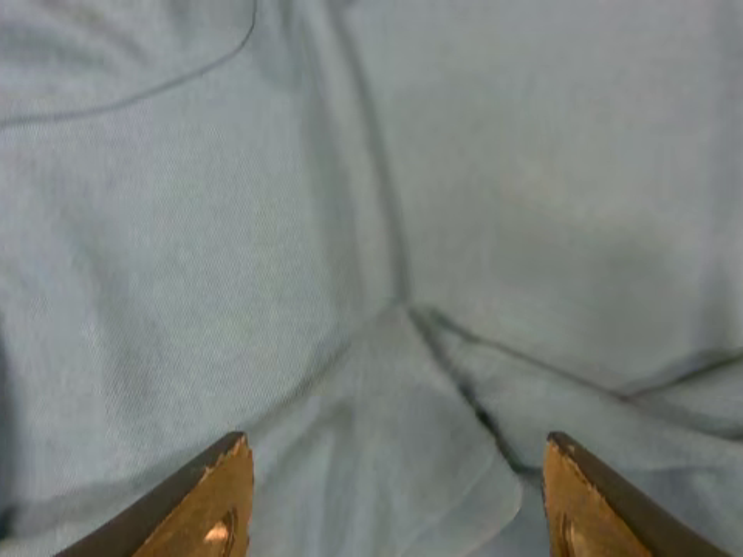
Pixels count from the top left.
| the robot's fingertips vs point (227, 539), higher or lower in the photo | higher |
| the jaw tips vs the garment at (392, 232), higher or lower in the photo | lower |
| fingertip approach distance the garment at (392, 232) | 5 inches |
